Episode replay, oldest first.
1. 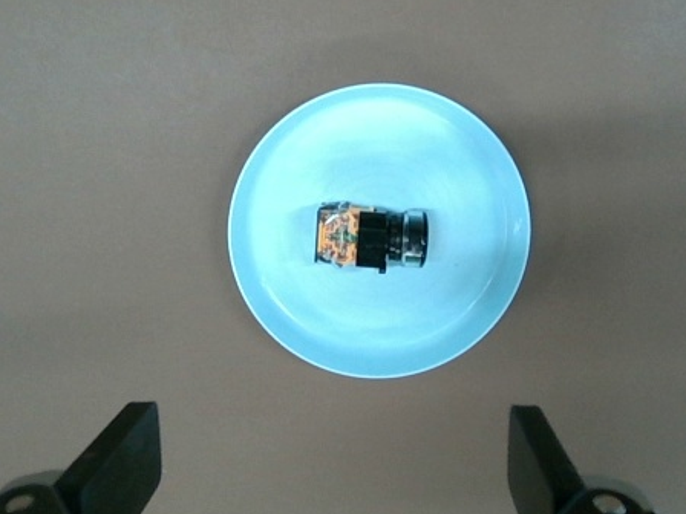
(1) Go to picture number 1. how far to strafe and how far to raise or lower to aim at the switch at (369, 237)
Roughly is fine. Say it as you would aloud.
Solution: right by one centimetre, up by three centimetres
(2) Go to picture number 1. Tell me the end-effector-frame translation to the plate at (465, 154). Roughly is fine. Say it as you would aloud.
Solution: right by seven centimetres, up by eight centimetres, forward by twenty-one centimetres
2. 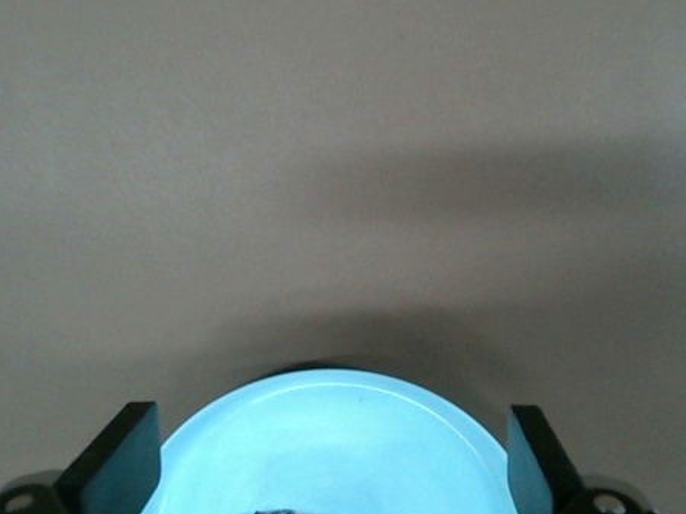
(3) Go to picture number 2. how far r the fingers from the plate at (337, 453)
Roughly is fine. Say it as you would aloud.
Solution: eleven centimetres
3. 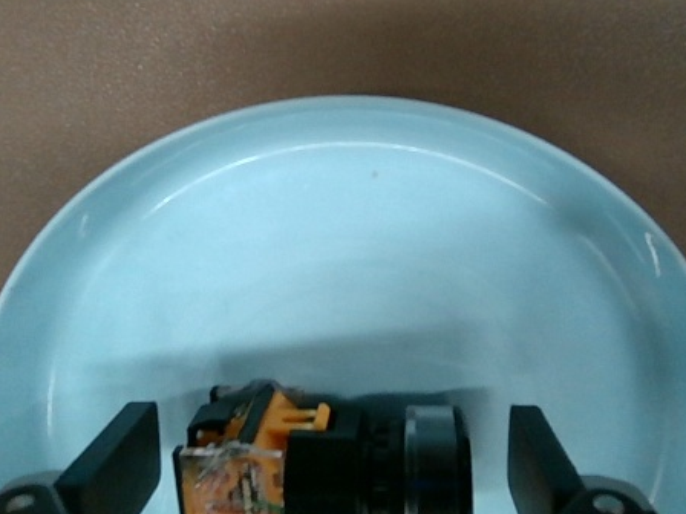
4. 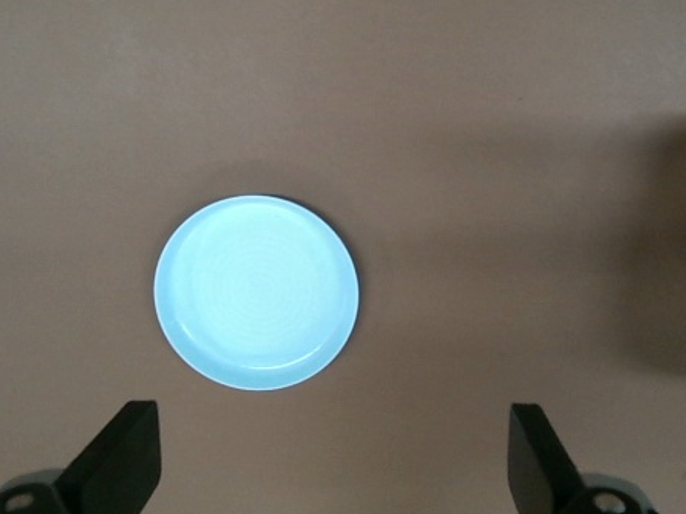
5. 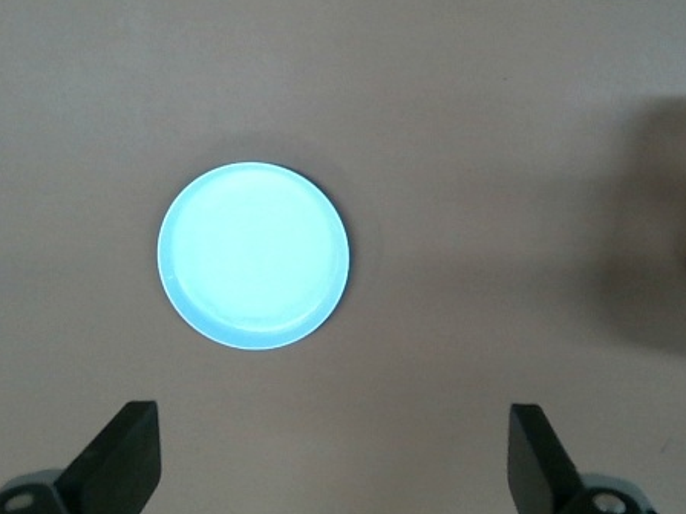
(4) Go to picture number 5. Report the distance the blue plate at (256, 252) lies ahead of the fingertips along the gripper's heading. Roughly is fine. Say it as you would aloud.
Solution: forty-two centimetres
